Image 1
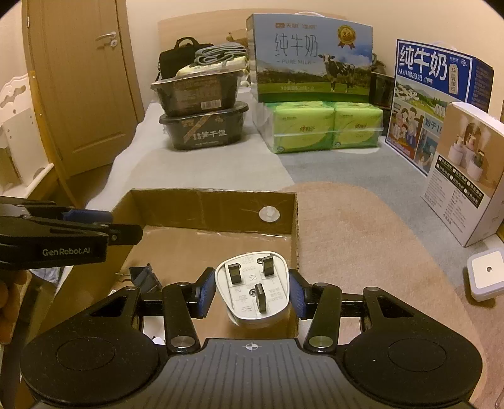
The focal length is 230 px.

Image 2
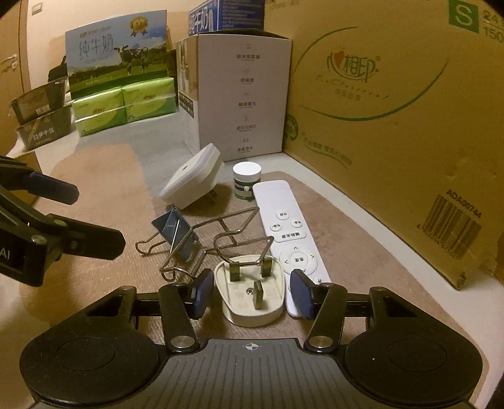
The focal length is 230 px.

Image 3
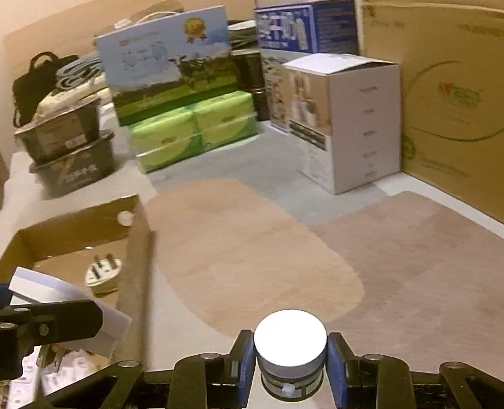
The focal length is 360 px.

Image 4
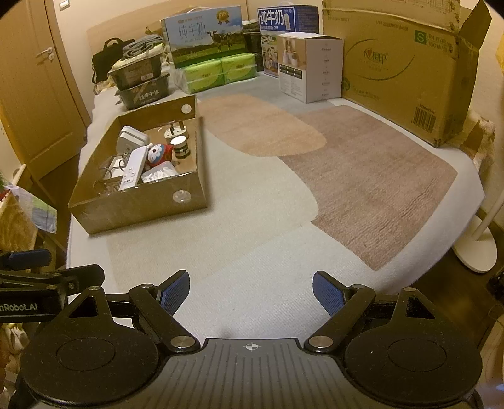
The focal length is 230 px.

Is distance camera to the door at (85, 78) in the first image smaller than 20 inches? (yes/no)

No.

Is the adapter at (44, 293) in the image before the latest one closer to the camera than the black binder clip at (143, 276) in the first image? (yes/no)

Yes.

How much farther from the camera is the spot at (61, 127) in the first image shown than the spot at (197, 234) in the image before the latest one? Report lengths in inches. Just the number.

31.8

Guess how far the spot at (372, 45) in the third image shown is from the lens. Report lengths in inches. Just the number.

20.6

